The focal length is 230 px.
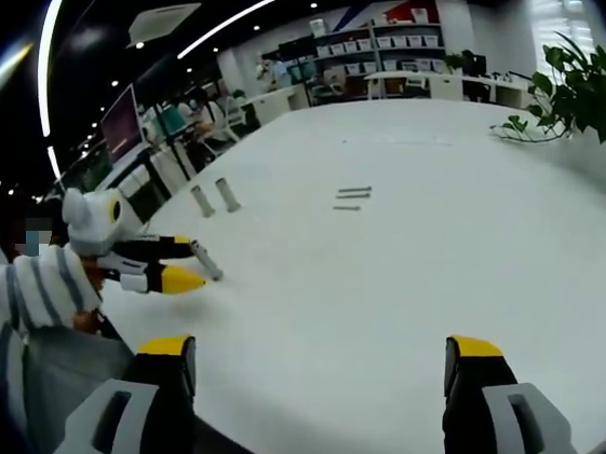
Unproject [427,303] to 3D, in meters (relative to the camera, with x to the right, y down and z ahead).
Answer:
(0.114, 0.070, 0.179)

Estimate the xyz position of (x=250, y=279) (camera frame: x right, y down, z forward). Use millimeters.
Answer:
(-64, 64, 267)

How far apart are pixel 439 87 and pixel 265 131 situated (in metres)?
2.412

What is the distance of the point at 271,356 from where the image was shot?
0.184 meters

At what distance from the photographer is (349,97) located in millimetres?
4488

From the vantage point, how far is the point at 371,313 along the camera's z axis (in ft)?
0.628

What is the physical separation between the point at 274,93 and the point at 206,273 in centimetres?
345.8

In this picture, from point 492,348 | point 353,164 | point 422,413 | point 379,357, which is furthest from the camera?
point 353,164

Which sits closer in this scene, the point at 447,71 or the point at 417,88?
the point at 447,71

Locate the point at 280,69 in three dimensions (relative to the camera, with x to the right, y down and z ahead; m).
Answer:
(-0.476, -3.093, 3.691)

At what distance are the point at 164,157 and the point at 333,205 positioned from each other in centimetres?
204.6

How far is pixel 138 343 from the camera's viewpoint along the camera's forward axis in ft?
0.741

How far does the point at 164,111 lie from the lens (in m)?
1.495

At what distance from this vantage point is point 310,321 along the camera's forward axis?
0.202 m

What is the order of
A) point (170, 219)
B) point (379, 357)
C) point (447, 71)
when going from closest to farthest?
point (379, 357) → point (170, 219) → point (447, 71)

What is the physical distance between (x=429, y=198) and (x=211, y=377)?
0.350 m

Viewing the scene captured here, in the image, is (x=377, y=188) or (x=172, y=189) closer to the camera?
(x=377, y=188)

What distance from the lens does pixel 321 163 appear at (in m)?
0.469

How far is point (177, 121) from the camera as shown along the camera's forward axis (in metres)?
1.586

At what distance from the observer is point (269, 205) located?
15.33 inches

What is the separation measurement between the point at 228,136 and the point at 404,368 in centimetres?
245.6

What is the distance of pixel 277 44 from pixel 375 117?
528.7 cm

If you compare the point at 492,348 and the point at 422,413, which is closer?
the point at 492,348
